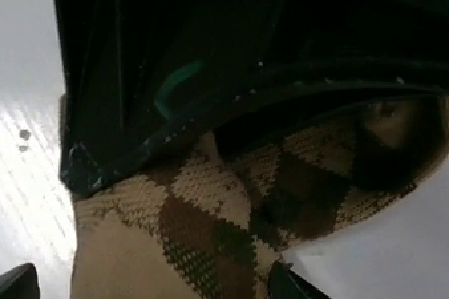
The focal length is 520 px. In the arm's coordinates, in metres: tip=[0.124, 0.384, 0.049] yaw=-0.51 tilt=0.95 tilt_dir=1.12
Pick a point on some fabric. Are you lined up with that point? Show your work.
Fabric: pixel (182, 241)
Spot straight below the gripper: (150, 280)
Offset right in the picture ≈ 0.010 m
Offset up in the picture ≈ 0.010 m
Picture right, in the arm's axes = (cos(yaw), sin(yaw)) = (cos(-0.51), sin(-0.51)) = (0.873, -0.488)
Picture up, in the arm's axes = (-sin(yaw), cos(yaw)) = (0.488, 0.873)
Move = offset right · picture right + offset up · picture up = 0.010 · (0.873, -0.488) + 0.010 · (0.488, 0.873) = (0.014, 0.004) m
New position = tip + move = (0.124, 0.384) + (0.014, 0.004) = (0.138, 0.388) m
Distance to move = √(0.014² + 0.004²) = 0.015 m
Lined up (within 0.02 m)? 0.015 < 0.02, so yes
